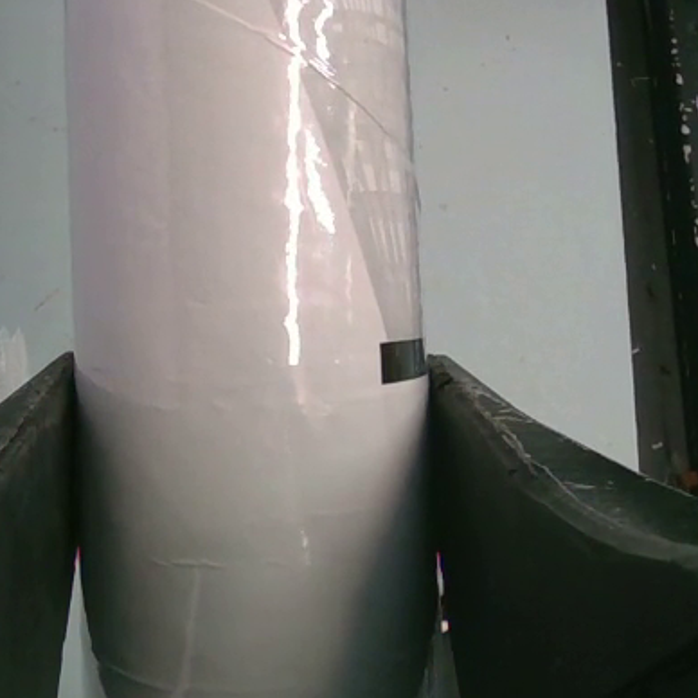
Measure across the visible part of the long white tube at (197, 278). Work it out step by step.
Actual size ≈ 5.3 cm
Edge pixels: (75, 282), (416, 271)
Apparent size = sqrt((416 - 75)^2 + (282 - 271)^2) = 341 px
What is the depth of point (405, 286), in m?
0.119
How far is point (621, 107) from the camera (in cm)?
41.4
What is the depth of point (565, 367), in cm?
34.9
